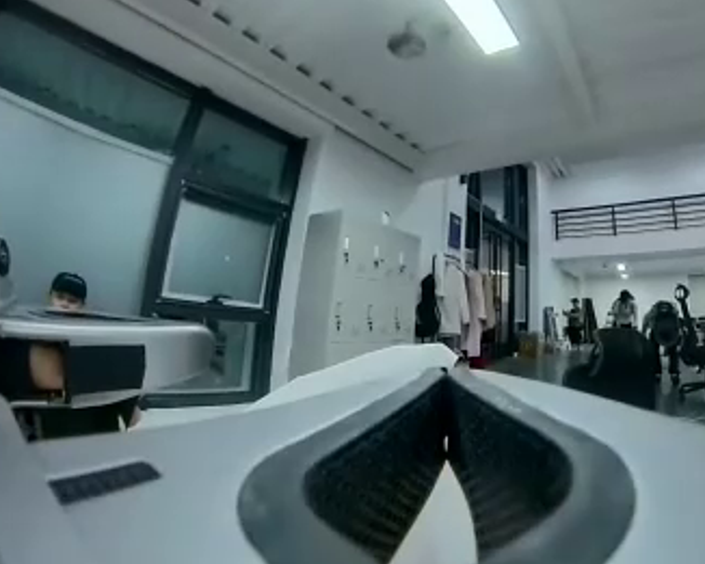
**Question:** Is the separation between the spot at (398, 167) and the camera under 5.1 meters? (Y/N)
**Answer:** Y

**Question:** Is the separation between the spot at (243, 65) and the camera under 1 meter? (Y/N)
**Answer:** N

**Question:** Is the separation between the spot at (608, 361) and the camera under 2 meters? (Y/N)
**Answer:** Y

**Question:** Is the separation between the spot at (267, 303) and the camera under 4.6 meters? (Y/N)
**Answer:** Y

**Question:** Is the separation between the spot at (591, 130) and the camera under 4.4 meters? (Y/N)
**Answer:** Y

**Question:** Is the separation between the spot at (379, 195) and the camera under 4.5 meters? (Y/N)
**Answer:** Y

**Question:** the depth at the spot at (617, 70)?
**Answer:** About 1.38 meters

